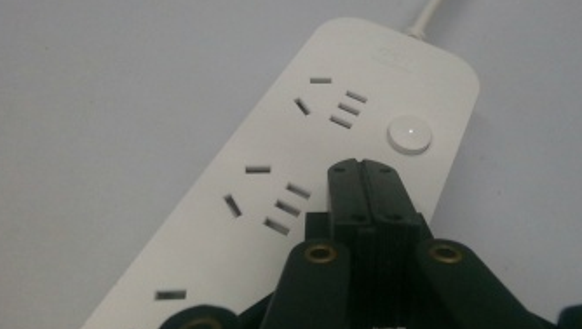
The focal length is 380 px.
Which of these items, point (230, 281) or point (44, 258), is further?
point (44, 258)

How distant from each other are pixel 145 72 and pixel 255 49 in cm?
5.2

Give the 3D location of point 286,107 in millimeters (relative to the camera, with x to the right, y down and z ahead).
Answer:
(-1, -20, 130)

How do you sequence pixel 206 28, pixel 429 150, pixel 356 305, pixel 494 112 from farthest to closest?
pixel 206 28 → pixel 494 112 → pixel 429 150 → pixel 356 305

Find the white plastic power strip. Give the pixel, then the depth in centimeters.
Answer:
[297, 197], 11.3 centimeters

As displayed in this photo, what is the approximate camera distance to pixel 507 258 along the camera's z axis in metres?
0.134

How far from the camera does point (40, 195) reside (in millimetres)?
147

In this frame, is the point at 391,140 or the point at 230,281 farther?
the point at 391,140

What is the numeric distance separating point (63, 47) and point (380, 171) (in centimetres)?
17.0

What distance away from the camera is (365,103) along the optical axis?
0.131m

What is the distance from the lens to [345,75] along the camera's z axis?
13.8 centimetres

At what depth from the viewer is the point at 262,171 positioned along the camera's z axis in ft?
0.385

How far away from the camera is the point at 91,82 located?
0.176 metres

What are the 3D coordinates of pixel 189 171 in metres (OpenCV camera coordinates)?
(-0.040, 0.003, 0.153)

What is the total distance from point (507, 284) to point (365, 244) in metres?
0.090

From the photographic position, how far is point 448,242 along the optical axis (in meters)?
0.071

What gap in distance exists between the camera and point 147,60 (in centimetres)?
18.3

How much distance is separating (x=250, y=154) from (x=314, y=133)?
0.022 m
